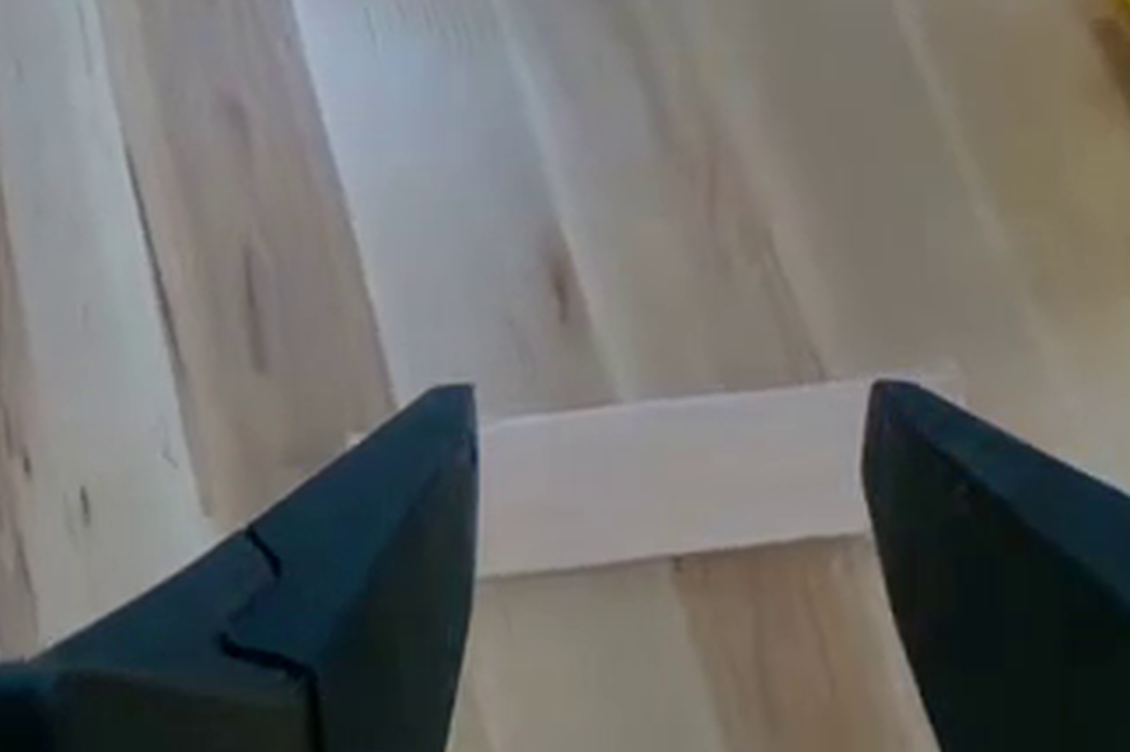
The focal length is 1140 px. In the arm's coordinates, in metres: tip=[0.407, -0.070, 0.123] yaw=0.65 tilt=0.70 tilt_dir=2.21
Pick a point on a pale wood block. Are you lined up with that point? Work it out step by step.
Pale wood block: pixel (669, 466)
Spot straight below the gripper: (623, 541)
Gap right in the image ≈ 0.010 m
Gap up in the image ≈ 0.015 m
Image right, in the arm's axes = (cos(yaw), sin(yaw)) = (cos(0.65), sin(0.65)) = (0.796, 0.605)
Image up, in the arm's axes = (-sin(yaw), cos(yaw)) = (-0.605, 0.796)
Move = gap right × image right + gap up × image up = 0.010 × (0.796, 0.605) + 0.015 × (-0.605, 0.796) = (-0.001, 0.018) m
Goal = tip + move = (0.407, -0.070) + (-0.001, 0.018) = (0.406, -0.052) m
Length of the move = √((-0.001)² + 0.018²) = 0.018 m
Lined up (within 0.02 m)? 0.018 < 0.02, so yes
